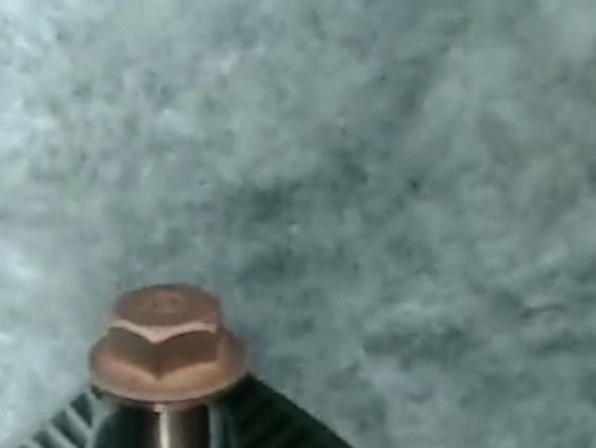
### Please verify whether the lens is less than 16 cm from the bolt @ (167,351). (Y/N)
Y.

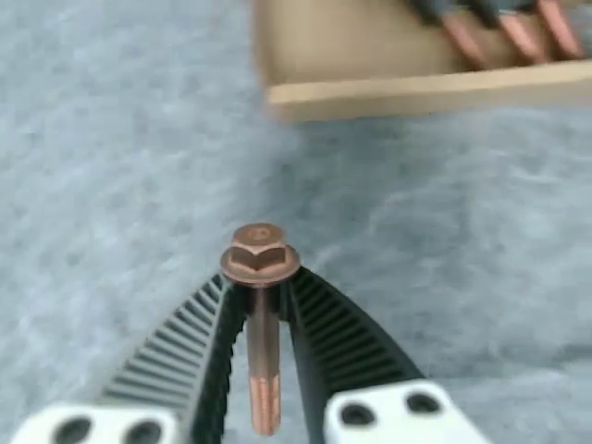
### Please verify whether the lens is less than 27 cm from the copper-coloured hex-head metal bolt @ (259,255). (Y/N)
Y.

